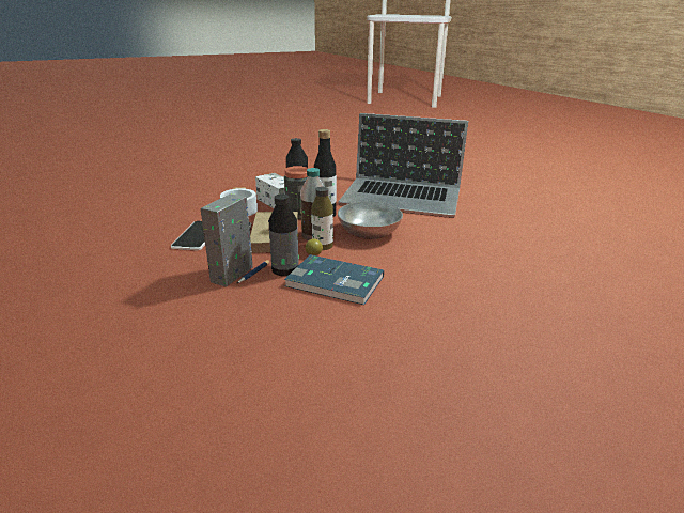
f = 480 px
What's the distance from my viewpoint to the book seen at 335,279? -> ~3.3 feet.
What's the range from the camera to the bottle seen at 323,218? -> ~3.6 feet.
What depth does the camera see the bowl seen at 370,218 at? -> ~4.2 feet.
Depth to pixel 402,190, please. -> ~4.9 feet.
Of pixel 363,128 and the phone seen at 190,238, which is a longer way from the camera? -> Pixel 363,128.
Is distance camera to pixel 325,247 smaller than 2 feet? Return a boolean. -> False
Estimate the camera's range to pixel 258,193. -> ~4.7 feet.
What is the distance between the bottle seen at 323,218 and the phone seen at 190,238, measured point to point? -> ~1.1 feet.
